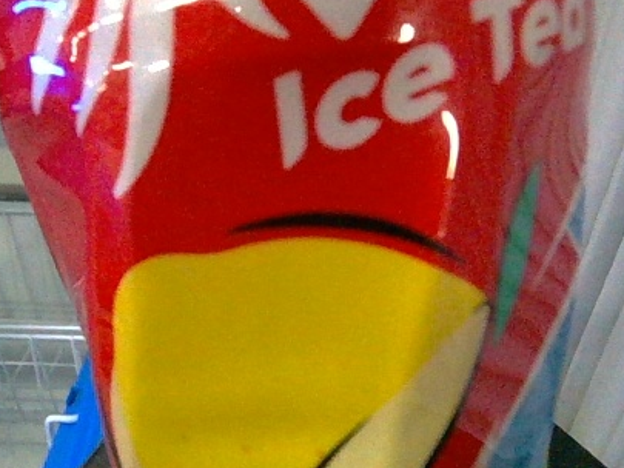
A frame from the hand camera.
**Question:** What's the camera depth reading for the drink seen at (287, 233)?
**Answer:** 5.4 centimeters

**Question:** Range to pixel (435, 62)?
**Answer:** 5.4 centimeters

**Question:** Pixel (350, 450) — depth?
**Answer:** 5.7 centimeters

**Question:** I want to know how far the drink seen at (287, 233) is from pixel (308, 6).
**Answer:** 1.9 centimeters

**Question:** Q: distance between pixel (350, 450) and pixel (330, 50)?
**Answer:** 3.6 centimeters

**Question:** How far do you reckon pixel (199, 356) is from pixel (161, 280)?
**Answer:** 0.8 centimeters

